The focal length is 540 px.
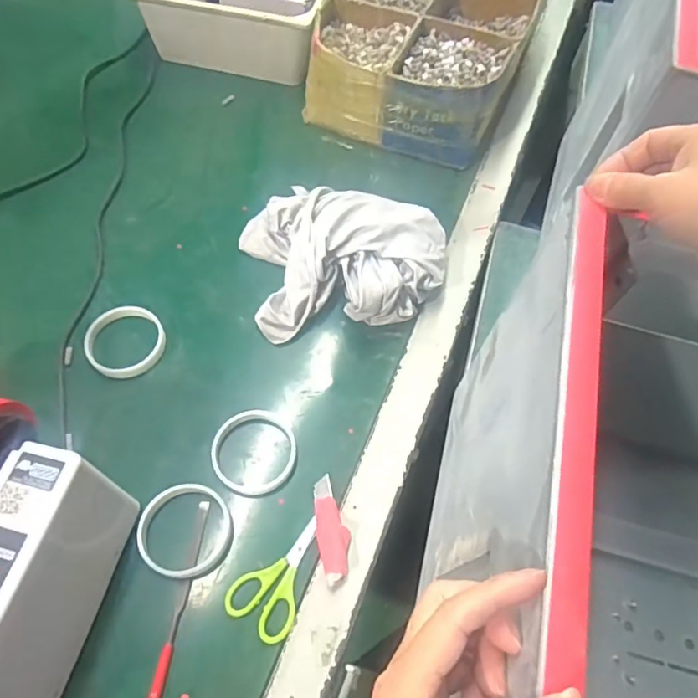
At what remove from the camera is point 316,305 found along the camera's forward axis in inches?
24.39

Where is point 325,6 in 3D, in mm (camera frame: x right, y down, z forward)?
(-33, -480, 758)

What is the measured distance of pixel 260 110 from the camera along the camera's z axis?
2.666 ft

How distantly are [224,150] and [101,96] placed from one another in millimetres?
227

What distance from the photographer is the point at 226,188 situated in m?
0.734

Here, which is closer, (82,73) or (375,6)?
(375,6)

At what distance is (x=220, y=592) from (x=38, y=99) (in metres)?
0.755

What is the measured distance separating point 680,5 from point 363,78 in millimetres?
362

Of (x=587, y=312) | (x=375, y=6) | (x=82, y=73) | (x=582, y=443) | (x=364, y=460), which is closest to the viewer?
(x=582, y=443)

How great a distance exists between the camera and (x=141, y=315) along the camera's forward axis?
24.47 inches

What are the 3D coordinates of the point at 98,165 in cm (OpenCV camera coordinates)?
(-34.8, -25.5, 75.2)

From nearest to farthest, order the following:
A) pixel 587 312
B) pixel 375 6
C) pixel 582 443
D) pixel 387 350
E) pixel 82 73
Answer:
pixel 582 443
pixel 587 312
pixel 387 350
pixel 375 6
pixel 82 73

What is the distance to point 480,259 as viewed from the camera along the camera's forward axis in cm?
68.7

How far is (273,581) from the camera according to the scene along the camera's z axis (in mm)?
498

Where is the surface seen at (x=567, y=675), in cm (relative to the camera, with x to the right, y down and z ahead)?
(8.3, 12.3, 20.4)

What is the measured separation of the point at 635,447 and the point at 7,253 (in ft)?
2.545

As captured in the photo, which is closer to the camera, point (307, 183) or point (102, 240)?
point (102, 240)

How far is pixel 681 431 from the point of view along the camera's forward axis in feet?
1.840

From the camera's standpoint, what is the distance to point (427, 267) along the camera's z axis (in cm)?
60.7

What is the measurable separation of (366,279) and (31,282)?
1.366 ft

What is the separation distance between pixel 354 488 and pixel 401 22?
0.632m

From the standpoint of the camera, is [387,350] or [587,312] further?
[387,350]

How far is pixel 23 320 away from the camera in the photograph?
642 millimetres
